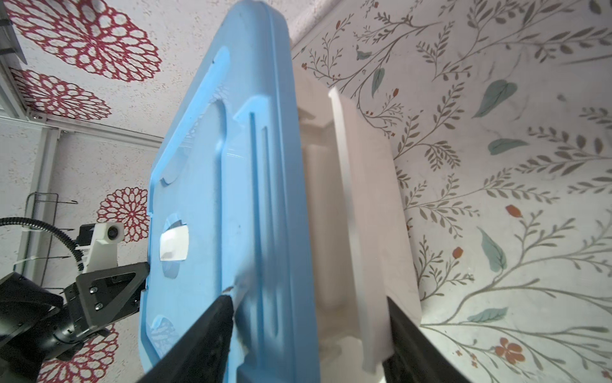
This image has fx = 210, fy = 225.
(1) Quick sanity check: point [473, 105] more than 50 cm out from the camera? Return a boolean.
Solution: False
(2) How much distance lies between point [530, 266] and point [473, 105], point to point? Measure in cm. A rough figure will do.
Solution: About 13 cm.
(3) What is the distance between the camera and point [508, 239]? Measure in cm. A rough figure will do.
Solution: About 16 cm.
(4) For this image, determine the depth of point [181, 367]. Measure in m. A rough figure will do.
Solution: About 0.06 m.
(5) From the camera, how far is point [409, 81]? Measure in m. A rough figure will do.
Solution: About 0.23 m.
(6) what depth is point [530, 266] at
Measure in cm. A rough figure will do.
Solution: About 15 cm.
